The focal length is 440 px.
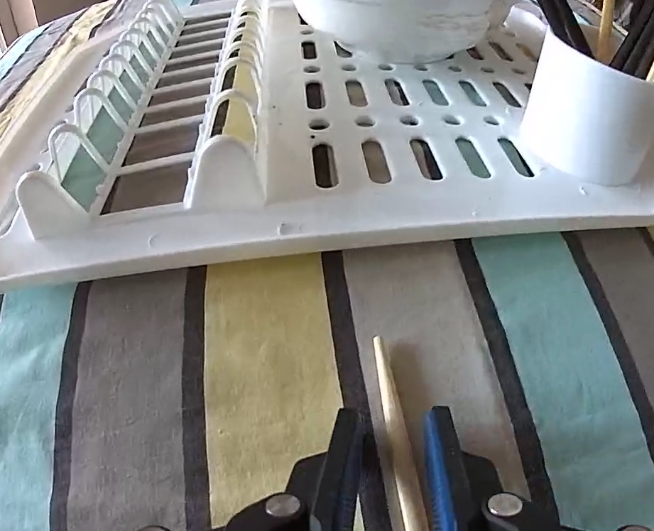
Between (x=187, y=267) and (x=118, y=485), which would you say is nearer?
(x=118, y=485)

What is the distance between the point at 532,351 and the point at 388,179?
85mm

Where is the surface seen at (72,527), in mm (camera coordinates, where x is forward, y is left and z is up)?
(97, 81, -74)

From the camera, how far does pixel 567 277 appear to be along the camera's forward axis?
0.148 metres

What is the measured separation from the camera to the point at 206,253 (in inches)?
5.68

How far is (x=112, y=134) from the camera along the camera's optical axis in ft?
0.645

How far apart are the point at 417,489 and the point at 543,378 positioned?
0.180 ft

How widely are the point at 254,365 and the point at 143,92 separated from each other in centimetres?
17.9

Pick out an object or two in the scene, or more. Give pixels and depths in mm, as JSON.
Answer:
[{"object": "drying rack", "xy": [284, 219], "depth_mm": 151}, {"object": "striped cloth", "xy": [575, 332], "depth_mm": 134}, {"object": "loose chopstick", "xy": [398, 424], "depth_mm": 116}]

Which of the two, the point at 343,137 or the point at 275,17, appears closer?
the point at 343,137

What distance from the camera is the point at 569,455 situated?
0.354 ft

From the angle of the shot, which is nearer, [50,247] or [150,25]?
[50,247]

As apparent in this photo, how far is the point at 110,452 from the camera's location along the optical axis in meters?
0.113

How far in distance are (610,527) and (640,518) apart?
0.012 metres

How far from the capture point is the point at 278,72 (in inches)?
9.05

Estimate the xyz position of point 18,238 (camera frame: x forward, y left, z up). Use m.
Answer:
(0.153, 0.133, 0.015)

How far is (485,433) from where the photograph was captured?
0.115 m

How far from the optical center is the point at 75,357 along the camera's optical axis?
133mm
